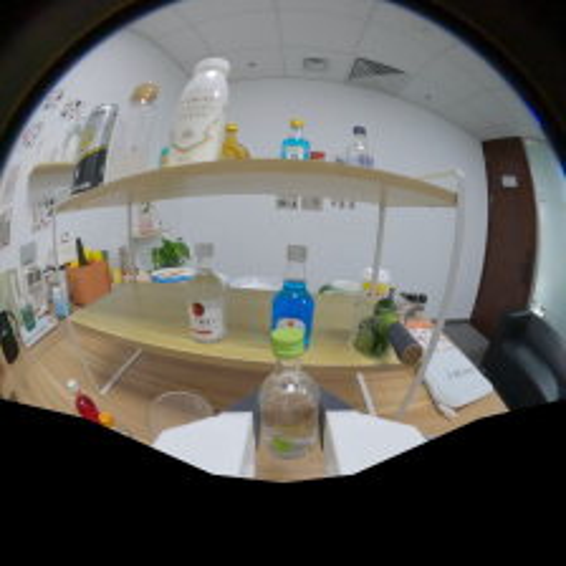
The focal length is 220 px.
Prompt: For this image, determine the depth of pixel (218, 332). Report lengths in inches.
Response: 8.3 inches

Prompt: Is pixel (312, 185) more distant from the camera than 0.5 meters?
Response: no

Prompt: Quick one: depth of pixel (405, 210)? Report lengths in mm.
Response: 1812 millimeters

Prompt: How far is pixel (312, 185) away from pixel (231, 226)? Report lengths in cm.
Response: 185.9 centimeters

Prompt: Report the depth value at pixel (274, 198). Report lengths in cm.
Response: 185.1 centimeters

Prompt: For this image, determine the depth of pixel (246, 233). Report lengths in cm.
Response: 195.4 centimeters

